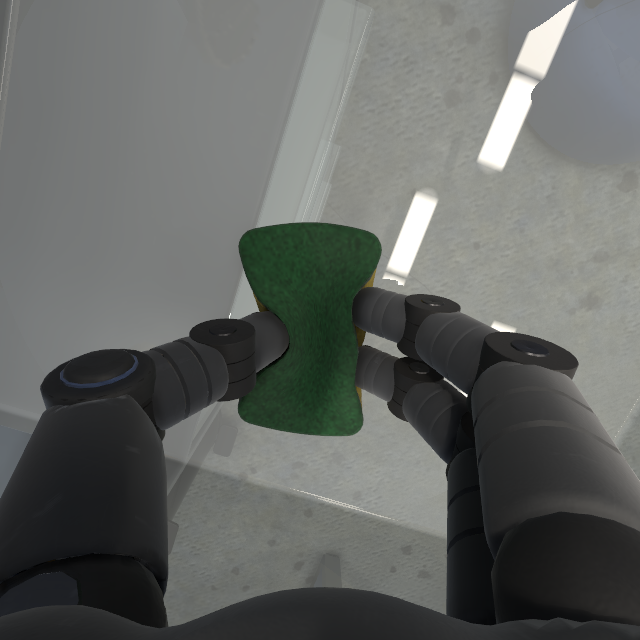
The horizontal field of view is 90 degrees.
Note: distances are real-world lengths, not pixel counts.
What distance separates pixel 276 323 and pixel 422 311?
0.199 feet

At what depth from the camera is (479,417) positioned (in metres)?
0.075

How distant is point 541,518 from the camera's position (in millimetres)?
46

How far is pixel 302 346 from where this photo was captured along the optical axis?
5.61 inches

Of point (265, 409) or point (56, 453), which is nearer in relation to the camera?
point (56, 453)

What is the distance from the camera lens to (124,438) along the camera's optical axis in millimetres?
69

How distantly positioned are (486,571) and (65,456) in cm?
8.6

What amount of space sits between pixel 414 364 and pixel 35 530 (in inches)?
4.92

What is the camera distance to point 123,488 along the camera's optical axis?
58 millimetres

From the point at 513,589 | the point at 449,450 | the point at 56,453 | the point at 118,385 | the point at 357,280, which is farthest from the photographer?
the point at 357,280

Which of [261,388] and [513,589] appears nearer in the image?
[513,589]

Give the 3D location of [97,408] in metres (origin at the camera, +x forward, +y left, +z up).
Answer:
(0.074, 0.051, -0.020)

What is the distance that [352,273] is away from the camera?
0.442 ft

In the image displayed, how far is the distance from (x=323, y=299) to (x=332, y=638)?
0.119 metres

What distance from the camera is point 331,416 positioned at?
15.1 centimetres

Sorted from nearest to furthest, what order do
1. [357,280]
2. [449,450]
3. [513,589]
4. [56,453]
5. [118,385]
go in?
[513,589] → [56,453] → [118,385] → [449,450] → [357,280]

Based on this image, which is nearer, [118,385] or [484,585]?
[484,585]

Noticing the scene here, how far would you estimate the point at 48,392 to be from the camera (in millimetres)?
79

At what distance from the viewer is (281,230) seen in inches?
5.24

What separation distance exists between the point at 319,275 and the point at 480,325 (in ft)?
0.216

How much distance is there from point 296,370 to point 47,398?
8.7 centimetres

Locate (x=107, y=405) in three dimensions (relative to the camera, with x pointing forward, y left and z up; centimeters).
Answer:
(7.5, 5.0, -2.0)

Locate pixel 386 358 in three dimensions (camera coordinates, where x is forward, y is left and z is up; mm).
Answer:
(145, -30, -17)
